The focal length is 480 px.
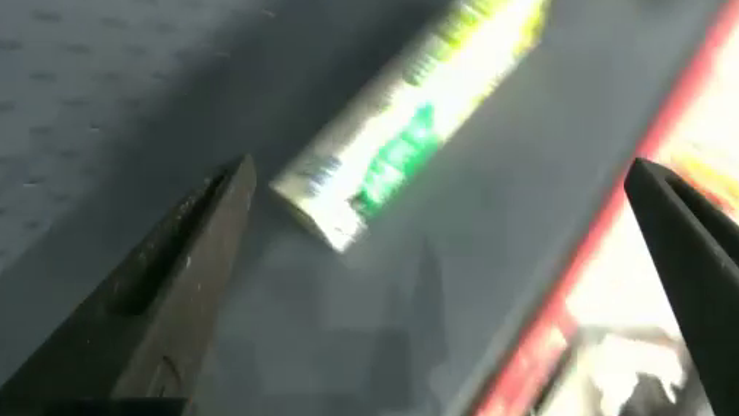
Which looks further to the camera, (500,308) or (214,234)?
(500,308)

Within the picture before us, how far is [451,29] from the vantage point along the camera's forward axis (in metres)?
0.298

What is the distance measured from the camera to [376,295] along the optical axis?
0.288m

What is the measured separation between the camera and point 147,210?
12.73 inches

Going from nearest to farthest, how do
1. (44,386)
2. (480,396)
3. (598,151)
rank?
(44,386), (480,396), (598,151)

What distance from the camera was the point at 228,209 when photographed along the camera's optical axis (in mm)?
113

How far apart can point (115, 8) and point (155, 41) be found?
0.035 metres

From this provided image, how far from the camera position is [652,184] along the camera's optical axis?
0.110m

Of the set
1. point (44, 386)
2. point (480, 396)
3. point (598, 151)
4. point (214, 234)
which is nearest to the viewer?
point (44, 386)

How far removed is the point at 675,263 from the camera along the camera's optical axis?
10.0 cm

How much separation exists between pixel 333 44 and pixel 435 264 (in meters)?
0.191

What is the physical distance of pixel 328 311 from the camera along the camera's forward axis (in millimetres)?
287

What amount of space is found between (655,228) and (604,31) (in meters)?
0.305

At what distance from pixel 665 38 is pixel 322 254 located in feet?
1.005

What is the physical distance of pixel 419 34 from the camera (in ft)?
1.202

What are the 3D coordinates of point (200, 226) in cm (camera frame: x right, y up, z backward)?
(-3.5, -0.4, -10.1)

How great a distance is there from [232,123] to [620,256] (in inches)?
11.23

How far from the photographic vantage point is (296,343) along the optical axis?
0.923ft

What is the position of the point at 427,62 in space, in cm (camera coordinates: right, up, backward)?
(3.7, 9.1, -29.3)

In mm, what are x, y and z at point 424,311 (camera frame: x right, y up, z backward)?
(33, -61, -283)

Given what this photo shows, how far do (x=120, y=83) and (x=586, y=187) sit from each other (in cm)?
31.4

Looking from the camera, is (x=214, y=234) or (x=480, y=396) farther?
(x=480, y=396)

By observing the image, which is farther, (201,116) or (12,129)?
(201,116)
